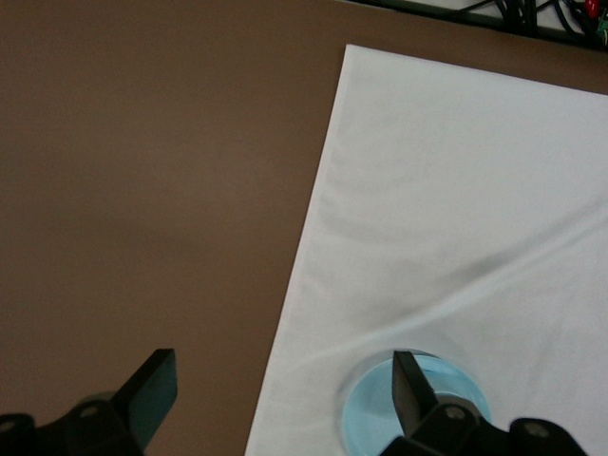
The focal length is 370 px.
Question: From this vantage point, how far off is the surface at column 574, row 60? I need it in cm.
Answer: About 43.6 cm from the camera.

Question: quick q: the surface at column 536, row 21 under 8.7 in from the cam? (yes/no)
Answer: No

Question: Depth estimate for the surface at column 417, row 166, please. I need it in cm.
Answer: The camera is 45.8 cm from the surface at column 417, row 166.

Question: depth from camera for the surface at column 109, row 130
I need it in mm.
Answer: It's 491 mm away.

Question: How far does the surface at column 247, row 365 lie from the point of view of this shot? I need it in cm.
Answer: That's 49.1 cm.

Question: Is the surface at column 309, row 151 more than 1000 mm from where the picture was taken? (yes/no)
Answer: No

